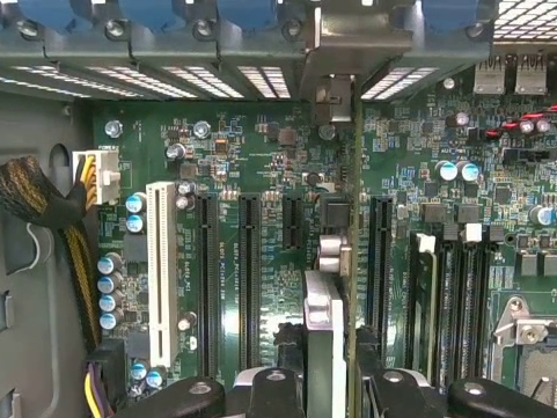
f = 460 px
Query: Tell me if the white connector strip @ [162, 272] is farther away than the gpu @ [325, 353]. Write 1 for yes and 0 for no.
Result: 1
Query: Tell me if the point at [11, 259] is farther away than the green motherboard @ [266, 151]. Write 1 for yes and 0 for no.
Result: 0
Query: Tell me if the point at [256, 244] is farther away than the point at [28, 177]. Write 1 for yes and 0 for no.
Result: 1
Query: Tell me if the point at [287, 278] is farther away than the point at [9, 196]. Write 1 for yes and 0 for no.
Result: 1
